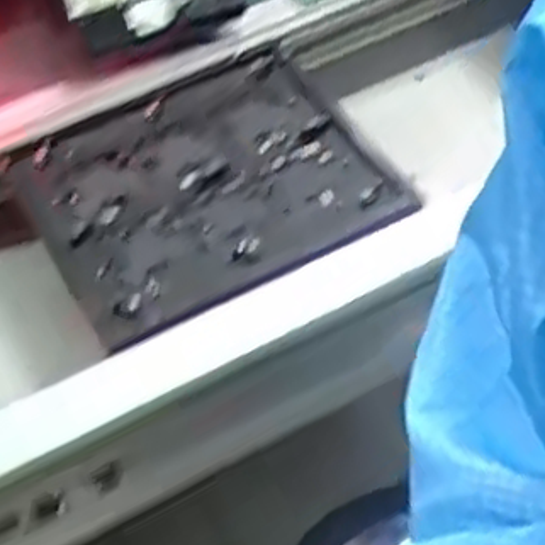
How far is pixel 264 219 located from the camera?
2.663ft

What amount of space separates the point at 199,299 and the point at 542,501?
1.357 ft

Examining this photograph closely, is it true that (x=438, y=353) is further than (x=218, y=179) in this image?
No

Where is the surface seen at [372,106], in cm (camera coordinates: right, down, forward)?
(9.4, -15.6, 101.4)

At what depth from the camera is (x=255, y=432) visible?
0.83 meters

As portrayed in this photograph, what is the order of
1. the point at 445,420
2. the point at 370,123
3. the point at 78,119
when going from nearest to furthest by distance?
the point at 445,420, the point at 78,119, the point at 370,123

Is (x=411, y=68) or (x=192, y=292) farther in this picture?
(x=411, y=68)

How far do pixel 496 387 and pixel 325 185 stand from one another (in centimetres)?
42.2

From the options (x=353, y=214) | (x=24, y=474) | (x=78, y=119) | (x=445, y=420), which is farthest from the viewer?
(x=78, y=119)

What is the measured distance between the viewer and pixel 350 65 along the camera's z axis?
3.135 feet

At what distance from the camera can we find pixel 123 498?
2.623 ft

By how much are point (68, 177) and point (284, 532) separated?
739mm

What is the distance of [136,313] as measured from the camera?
754 millimetres

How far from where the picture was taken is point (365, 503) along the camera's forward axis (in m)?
0.96

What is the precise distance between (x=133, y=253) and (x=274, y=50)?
0.757ft

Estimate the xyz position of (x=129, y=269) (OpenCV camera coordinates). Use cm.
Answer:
(-10.7, -0.2, 78.9)

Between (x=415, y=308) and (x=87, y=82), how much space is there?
1.068 ft

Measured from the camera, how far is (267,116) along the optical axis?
2.847 feet

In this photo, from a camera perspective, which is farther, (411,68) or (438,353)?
(411,68)

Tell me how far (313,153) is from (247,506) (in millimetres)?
673

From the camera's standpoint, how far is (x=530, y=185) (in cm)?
32.0

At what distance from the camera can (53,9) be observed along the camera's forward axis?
0.97m

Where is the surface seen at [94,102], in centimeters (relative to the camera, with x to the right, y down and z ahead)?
(-14.7, -14.0, 87.7)
